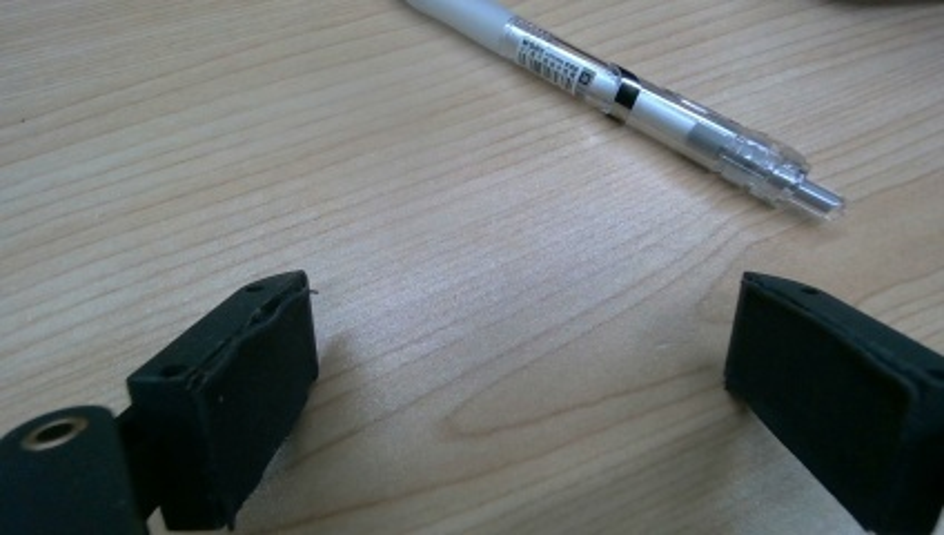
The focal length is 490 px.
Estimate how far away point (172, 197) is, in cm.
12.1
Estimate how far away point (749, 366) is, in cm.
8.3
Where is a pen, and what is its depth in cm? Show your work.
Position in the image: (758, 163)
Edges: (618, 119), (639, 78)
Apparent size = sqrt((639 - 618)**2 + (119 - 78)**2) = 46 px
True size ~ 1.1 cm
Distance from the camera = focal length * true size / apparent size = 490 * 1.1 / 46 = 11.7 cm
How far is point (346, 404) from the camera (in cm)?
9.7
